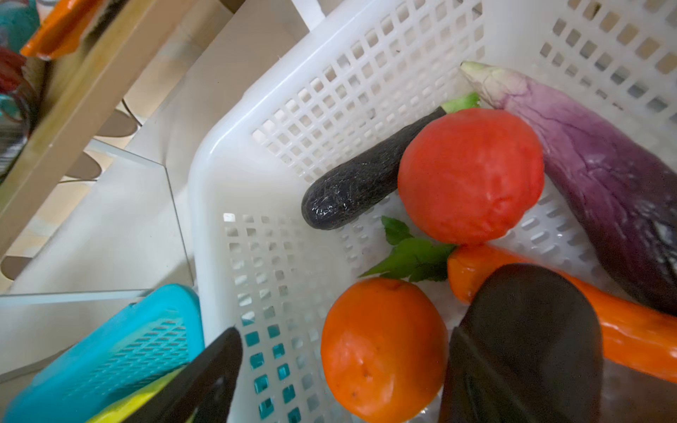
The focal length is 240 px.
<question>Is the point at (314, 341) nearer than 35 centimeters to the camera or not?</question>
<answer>yes</answer>
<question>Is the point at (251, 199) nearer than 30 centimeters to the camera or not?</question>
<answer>yes</answer>
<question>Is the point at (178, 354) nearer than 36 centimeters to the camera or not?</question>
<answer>yes</answer>
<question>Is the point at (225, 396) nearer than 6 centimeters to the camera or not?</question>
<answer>no</answer>
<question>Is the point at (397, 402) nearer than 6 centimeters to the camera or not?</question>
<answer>no</answer>
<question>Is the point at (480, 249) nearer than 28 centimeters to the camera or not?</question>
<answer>yes</answer>
